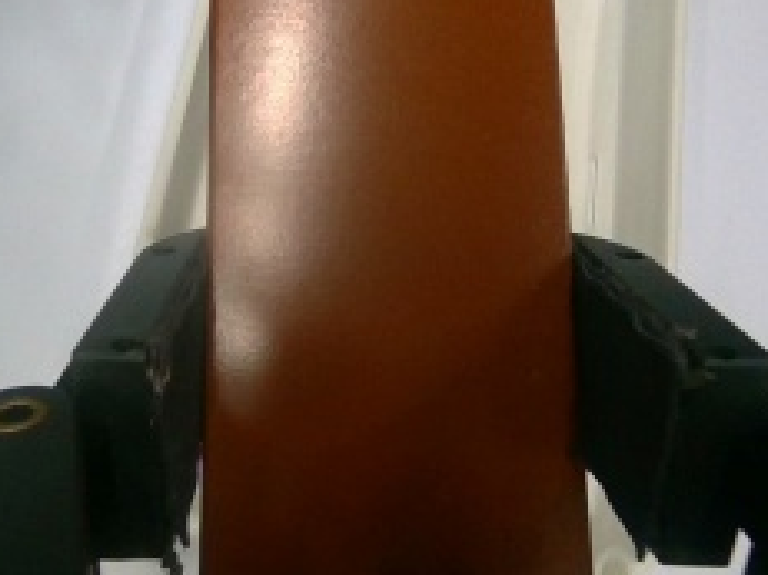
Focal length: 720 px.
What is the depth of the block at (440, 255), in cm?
8.6
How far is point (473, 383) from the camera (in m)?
0.08
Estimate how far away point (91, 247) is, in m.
0.26
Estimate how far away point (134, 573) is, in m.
0.24
